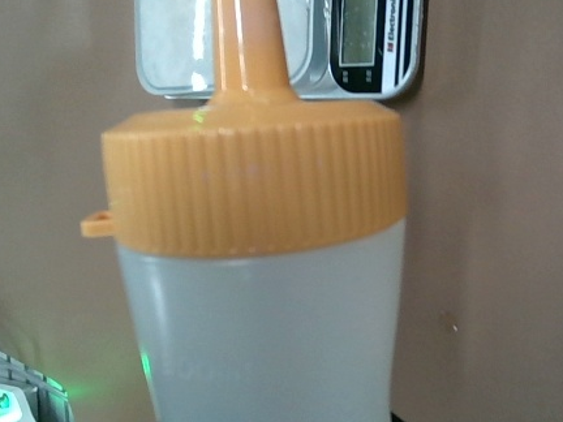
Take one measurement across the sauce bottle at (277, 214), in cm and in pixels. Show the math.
True span ≈ 5.2 cm
Edge pixels: (99, 214), (404, 214)
Apparent span = 404 - 99 = 305 px
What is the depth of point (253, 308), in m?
0.075
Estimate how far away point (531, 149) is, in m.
0.248
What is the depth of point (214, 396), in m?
0.079
